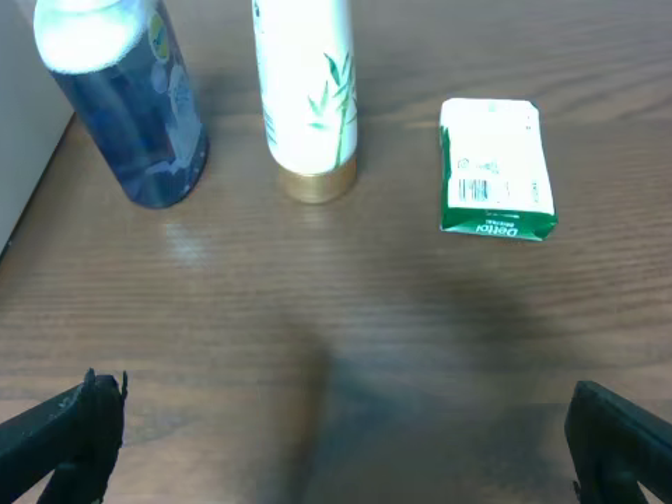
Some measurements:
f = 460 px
<question>camera to pixel x=233, y=56 distance pls</question>
<answer>34.9cm.</answer>
<question>So how far away from us is pixel x=205, y=279 in this picture?</question>
<answer>23.6cm.</answer>
<question>Which object, pixel x=216, y=112 or pixel x=244, y=248, has more distance to the camera?</question>
<answer>Pixel x=216, y=112.</answer>
<question>Camera distance of pixel x=216, y=170?</question>
<answer>28.1cm.</answer>
<question>Depth estimate for pixel x=77, y=195, please.</question>
<answer>27.3cm.</answer>
<question>How far away from the viewer does pixel x=534, y=95 sit?</question>
<answer>30.9cm.</answer>
<question>Find the real distance, not the image one, between pixel x=216, y=112 and pixel x=216, y=170.</question>
<answer>5.5cm.</answer>
